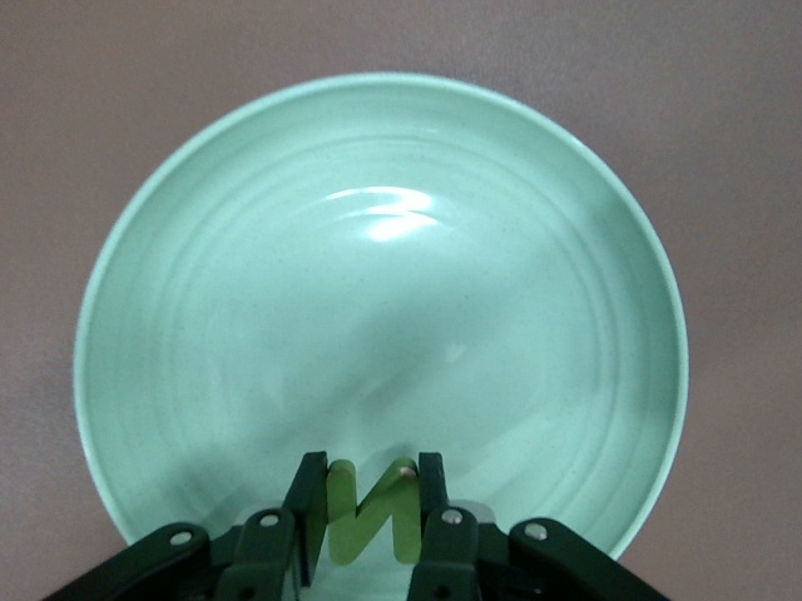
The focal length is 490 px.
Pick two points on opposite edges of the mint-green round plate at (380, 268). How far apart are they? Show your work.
Actual size ≈ 18.8 cm
Edge pixels: (84, 301), (682, 320)
Size in the image = √((682 − 84)² + (320 − 301)²) = 598 px
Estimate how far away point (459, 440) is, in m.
0.182
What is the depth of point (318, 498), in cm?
14.1
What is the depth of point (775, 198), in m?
0.180
